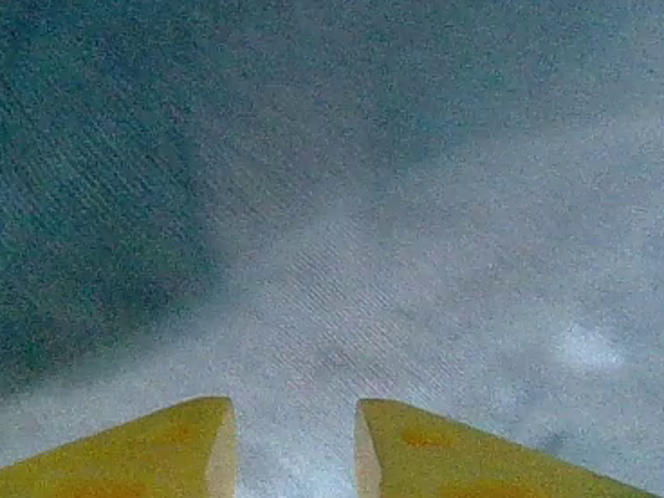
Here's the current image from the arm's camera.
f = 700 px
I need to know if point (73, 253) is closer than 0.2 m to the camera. yes
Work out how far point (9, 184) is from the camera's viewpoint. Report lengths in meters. 0.081
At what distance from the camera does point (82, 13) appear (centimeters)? 7.2
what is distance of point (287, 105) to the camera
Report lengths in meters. 0.094
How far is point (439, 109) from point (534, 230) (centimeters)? 4.6
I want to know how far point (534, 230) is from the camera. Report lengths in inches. 5.7
